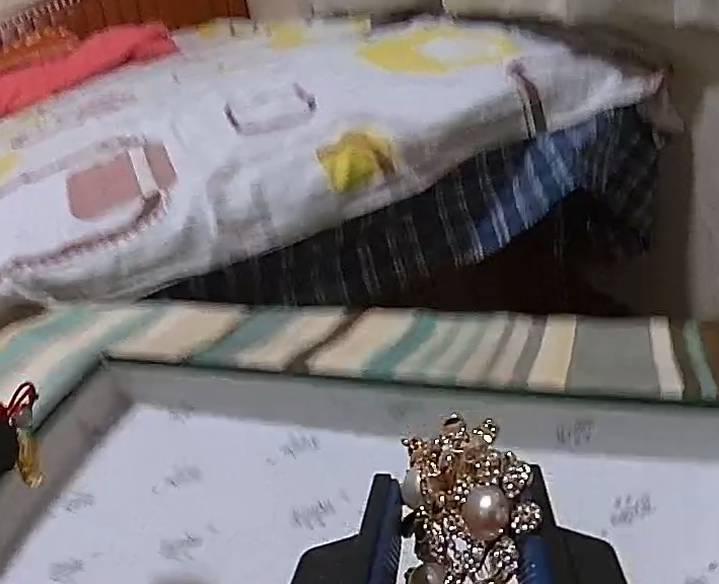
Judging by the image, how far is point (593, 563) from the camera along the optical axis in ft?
0.27

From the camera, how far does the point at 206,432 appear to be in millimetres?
303

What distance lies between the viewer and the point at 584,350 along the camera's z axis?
1.061ft

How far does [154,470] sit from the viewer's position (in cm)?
28.7

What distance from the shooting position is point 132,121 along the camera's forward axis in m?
0.86

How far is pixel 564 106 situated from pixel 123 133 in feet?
1.91

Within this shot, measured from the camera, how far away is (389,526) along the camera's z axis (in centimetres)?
10.0

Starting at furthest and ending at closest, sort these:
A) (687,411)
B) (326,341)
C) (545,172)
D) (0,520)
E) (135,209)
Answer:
(545,172)
(135,209)
(326,341)
(0,520)
(687,411)

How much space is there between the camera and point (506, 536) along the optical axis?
0.369 ft

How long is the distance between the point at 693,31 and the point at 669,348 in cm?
60.6

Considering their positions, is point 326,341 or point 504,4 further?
point 504,4

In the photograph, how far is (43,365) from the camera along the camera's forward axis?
40.7cm

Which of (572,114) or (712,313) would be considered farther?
(712,313)

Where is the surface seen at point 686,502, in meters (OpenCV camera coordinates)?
(0.125, 0.081, 0.207)

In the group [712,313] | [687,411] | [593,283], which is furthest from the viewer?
[593,283]

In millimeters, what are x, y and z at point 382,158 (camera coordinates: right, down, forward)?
(23, -147, 675)

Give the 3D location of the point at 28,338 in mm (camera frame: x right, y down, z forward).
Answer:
(-273, 32, 458)

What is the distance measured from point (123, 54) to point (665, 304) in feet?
5.99

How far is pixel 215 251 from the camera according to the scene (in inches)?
24.67

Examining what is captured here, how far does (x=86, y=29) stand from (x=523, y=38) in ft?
6.74

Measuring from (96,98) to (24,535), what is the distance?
4.185ft

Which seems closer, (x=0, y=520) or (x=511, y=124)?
(x=0, y=520)

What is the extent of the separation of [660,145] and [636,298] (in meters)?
0.31
